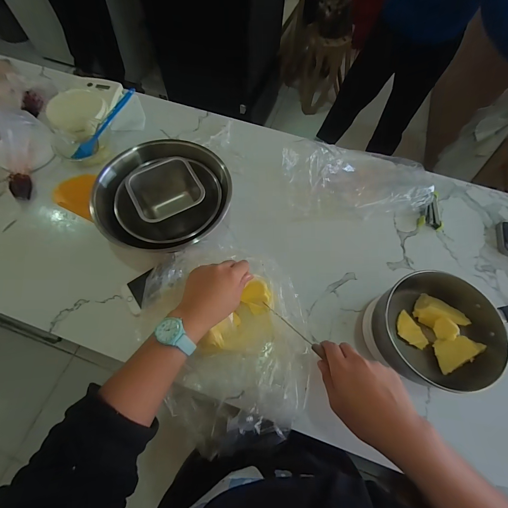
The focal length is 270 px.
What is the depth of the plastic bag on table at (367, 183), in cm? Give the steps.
Endpoints: (283, 177), (431, 177)
Physical span ≈ 31.1 cm
Apparent span = 431 - 283 = 148 px
Depth = focal length × physical span / apparent span = 270 × 31.1 / 148 = 56.7 cm
